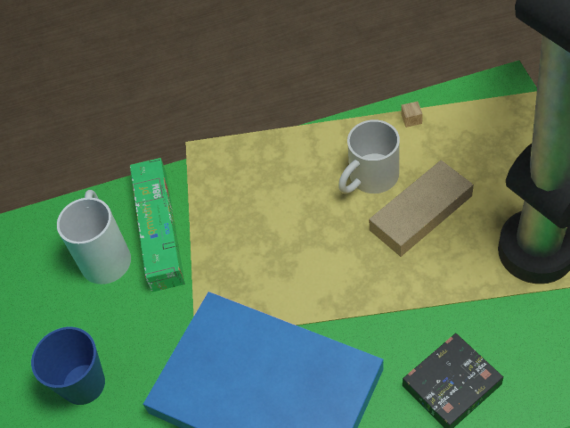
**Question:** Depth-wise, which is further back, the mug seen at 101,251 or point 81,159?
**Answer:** Point 81,159, it's more distant.

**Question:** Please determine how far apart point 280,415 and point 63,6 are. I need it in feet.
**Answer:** 6.3 feet or so.

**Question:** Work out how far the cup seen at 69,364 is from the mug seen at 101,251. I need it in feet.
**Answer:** Close to 0.5 feet.

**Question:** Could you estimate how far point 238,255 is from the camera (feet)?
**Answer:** That's 3.9 feet.

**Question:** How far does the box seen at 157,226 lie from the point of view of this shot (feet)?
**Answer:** Its depth is about 3.9 feet.

